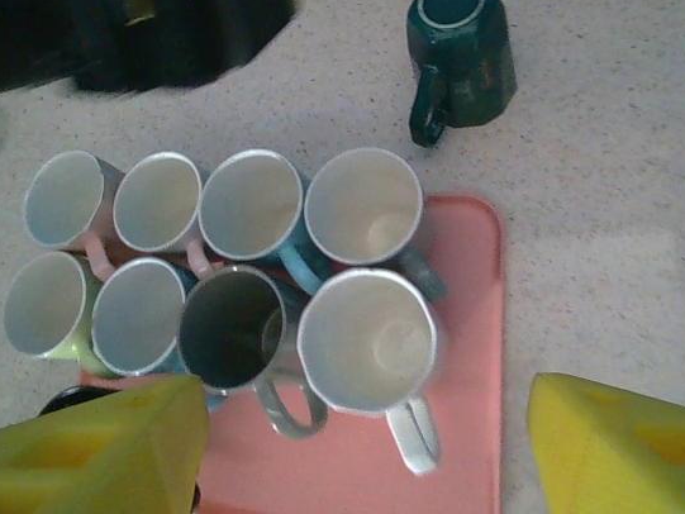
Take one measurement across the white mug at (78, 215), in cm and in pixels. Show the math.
True span ≈ 7.7 cm
Endpoints: (60, 249), (108, 163)
Span in pixels = √((108 - 60)² + (249 - 163)²) = 98 px
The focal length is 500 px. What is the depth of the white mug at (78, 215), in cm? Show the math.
Distance = focal length · true span / span in pixels = 500 · 7.7 / 98 = 39.3 cm
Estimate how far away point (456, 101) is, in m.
0.395
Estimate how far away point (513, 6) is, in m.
0.457
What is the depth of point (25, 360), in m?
0.502
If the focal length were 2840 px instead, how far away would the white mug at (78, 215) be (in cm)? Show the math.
Distance = focal length · true span / span in pixels = 2840 · 7.7 / 98 = 223.1 cm
